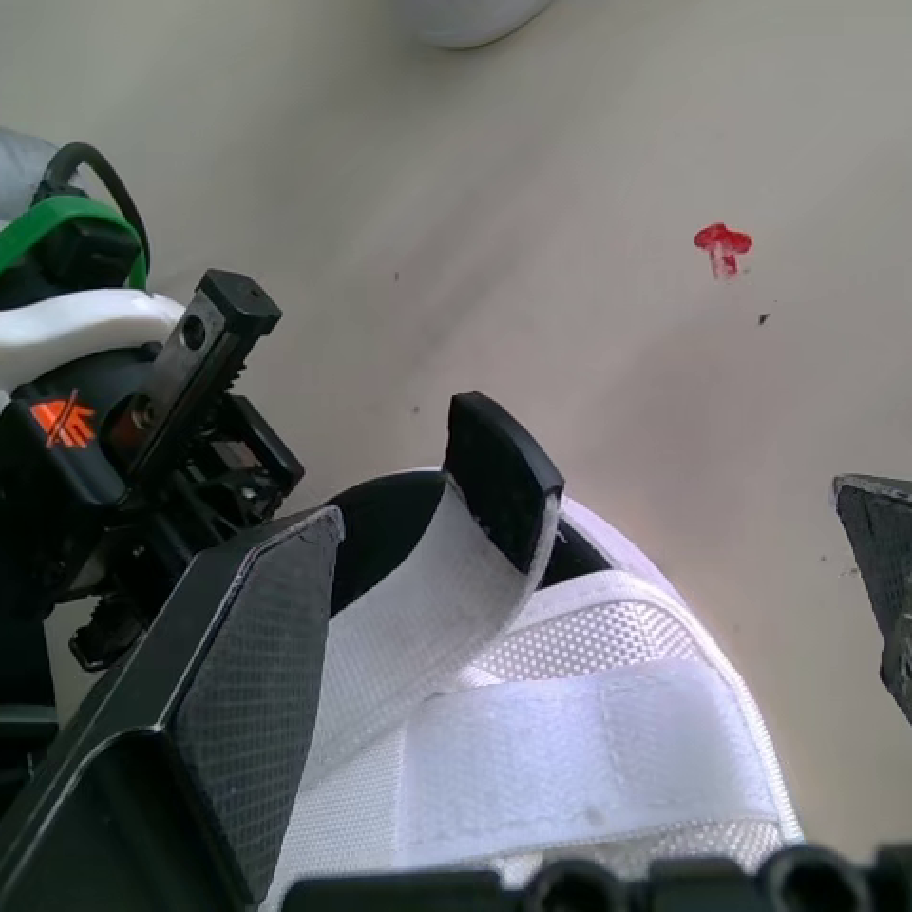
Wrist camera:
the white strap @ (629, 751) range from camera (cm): 11.5
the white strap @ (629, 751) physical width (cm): 2.4
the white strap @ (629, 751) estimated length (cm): 5.7
